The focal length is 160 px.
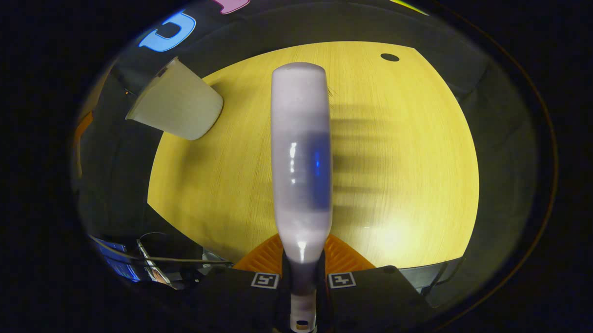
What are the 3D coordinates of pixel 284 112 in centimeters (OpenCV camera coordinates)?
(-0.7, -3.7, 9.0)

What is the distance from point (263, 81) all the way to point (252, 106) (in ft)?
0.284

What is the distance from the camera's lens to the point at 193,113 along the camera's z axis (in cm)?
27.3

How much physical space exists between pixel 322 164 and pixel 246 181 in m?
0.208

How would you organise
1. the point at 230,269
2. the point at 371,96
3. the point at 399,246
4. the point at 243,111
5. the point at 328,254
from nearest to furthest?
the point at 230,269
the point at 328,254
the point at 399,246
the point at 371,96
the point at 243,111

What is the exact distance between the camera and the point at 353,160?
216 millimetres

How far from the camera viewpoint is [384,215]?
7.18 inches

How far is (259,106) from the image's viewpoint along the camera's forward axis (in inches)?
11.76

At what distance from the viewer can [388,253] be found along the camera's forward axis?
16.4 cm

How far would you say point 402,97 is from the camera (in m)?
0.206

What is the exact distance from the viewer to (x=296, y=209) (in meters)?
0.089

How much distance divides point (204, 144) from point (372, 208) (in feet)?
1.273

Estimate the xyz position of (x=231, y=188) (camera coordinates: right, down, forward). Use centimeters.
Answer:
(-12.4, 4.8, 27.7)

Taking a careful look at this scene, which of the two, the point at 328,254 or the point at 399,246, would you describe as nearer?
the point at 328,254

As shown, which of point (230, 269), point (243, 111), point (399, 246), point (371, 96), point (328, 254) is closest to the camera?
point (230, 269)

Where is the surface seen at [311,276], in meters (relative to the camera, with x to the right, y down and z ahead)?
(0.011, 0.095, 0.091)

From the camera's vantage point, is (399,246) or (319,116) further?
(399,246)

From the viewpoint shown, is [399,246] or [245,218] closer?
[399,246]

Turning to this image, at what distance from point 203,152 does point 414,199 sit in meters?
0.434

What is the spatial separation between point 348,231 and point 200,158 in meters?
0.363

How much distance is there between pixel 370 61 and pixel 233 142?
0.358 metres

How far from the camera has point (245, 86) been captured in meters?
0.333

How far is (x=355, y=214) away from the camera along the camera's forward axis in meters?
0.196
